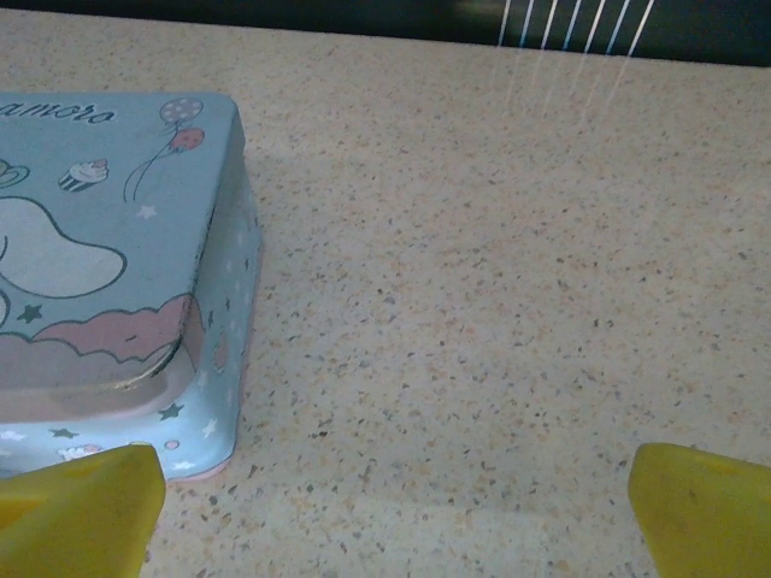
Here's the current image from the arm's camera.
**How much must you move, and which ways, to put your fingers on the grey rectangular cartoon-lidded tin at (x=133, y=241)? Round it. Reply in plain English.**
3 in to the left, 1 in up and 2 in forward, relative to the hand.

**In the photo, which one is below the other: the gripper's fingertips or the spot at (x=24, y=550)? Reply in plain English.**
The spot at (x=24, y=550) appears below the gripper's fingertips in the photo.

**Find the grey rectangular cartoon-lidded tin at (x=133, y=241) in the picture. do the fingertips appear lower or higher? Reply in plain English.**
The fingertips are lower in the picture.

